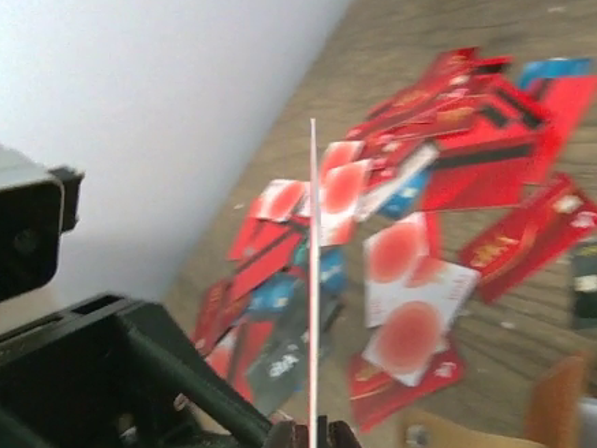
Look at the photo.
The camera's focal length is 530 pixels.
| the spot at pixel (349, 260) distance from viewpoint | 0.451m |
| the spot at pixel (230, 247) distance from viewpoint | 0.635m |
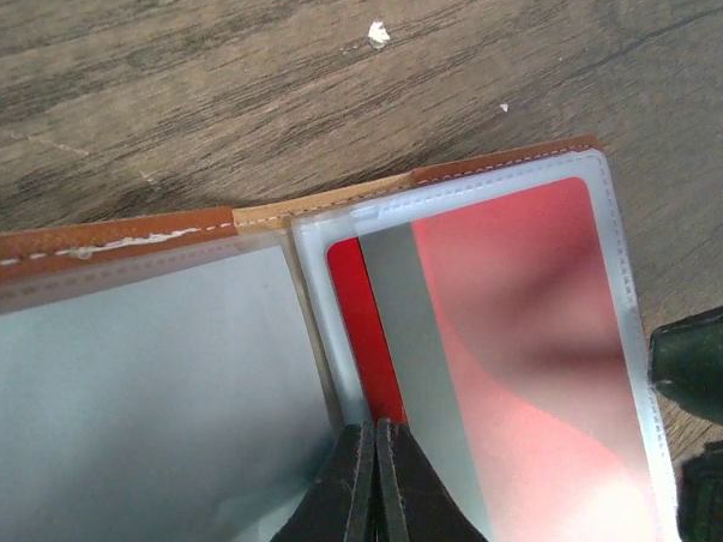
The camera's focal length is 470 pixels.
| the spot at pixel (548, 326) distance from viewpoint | 0.095m |
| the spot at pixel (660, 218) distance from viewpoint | 0.132m |
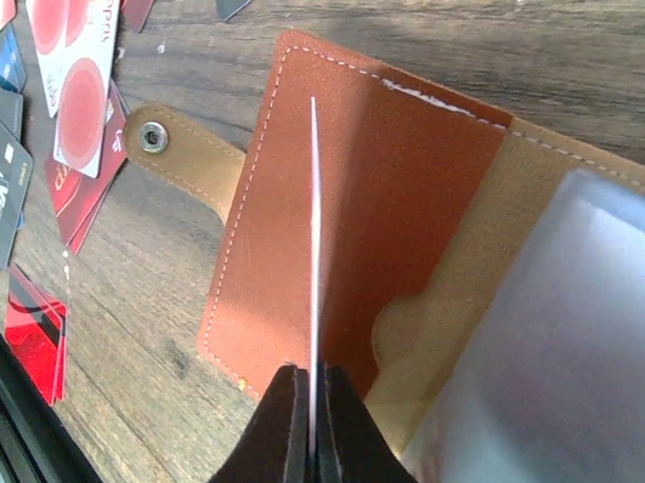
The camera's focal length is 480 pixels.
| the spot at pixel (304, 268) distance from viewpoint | 0.120m |
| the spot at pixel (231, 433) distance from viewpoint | 0.160m |
